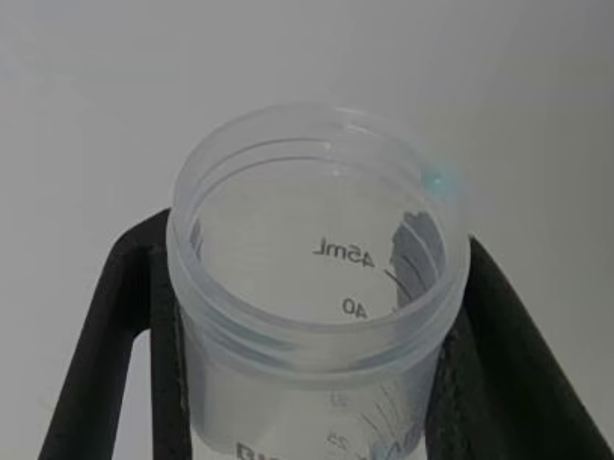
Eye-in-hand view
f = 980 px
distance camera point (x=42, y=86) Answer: Approx. 328mm
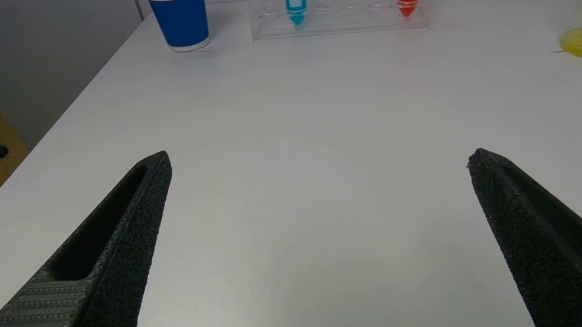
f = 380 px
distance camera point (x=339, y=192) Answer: Approx. 290mm
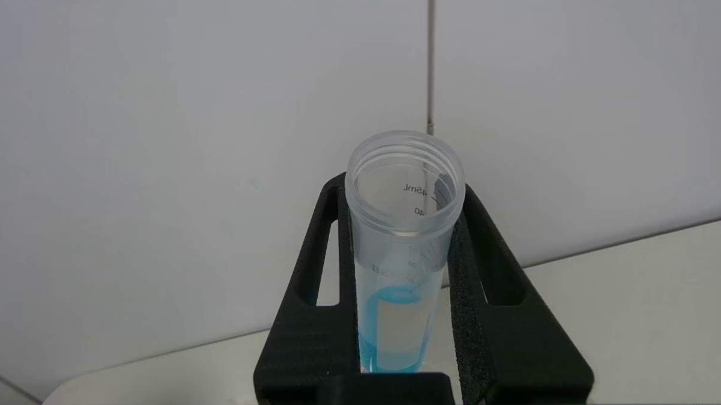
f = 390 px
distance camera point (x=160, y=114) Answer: Approx. 238mm
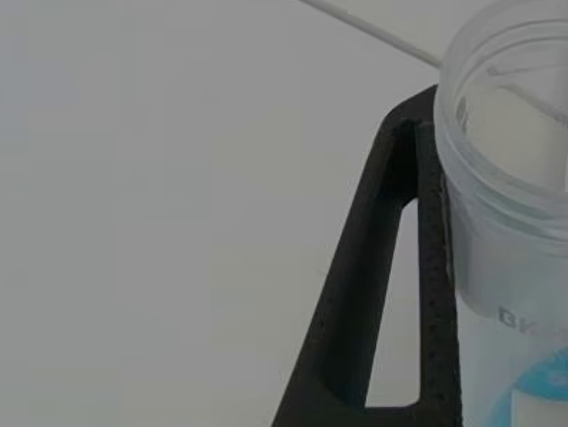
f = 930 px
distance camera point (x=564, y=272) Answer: Approx. 102mm
